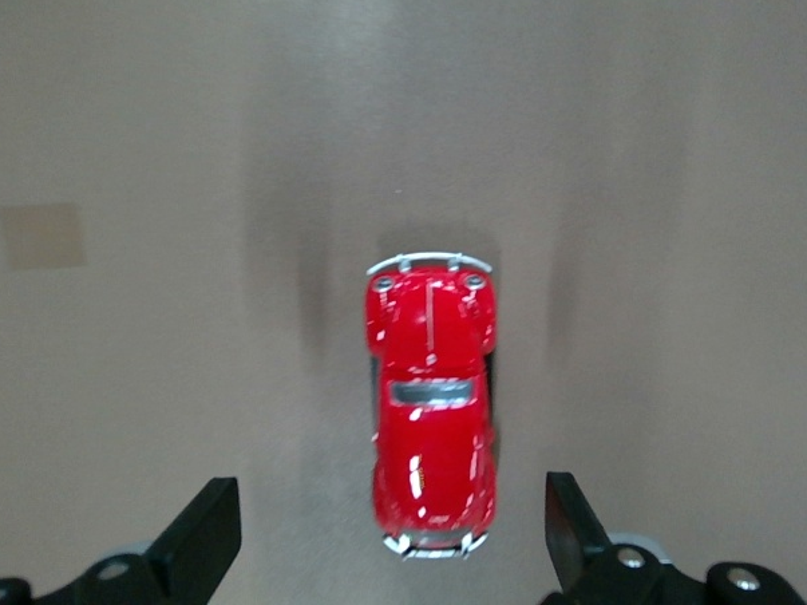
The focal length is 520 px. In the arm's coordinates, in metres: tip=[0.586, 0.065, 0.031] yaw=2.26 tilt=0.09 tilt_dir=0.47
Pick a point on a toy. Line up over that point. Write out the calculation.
Toy: at (431, 411)
Going straight down, the gripper lands at: (397, 474)
Gap right in the picture ≈ 0.012 m
Gap up in the picture ≈ 0.022 m
Picture right, in the arm's axes = (cos(yaw), sin(yaw)) = (cos(2.26), sin(2.26)) = (-0.636, 0.772)
Picture up, in the arm's axes = (-sin(yaw), cos(yaw)) = (-0.772, -0.636)
Move = gap right × picture right + gap up × picture up = 0.012 × (-0.636, 0.772) + 0.022 × (-0.772, -0.636) = (-0.025, -0.005) m
Goal = tip + move = (0.586, 0.065) + (-0.025, -0.005) = (0.561, 0.060) m
Distance to move = √((-0.025)² + (-0.005)²) = 0.025 m
Lined up to begin with (within 0.02 m)? 0.025 ≥ 0.02, so no
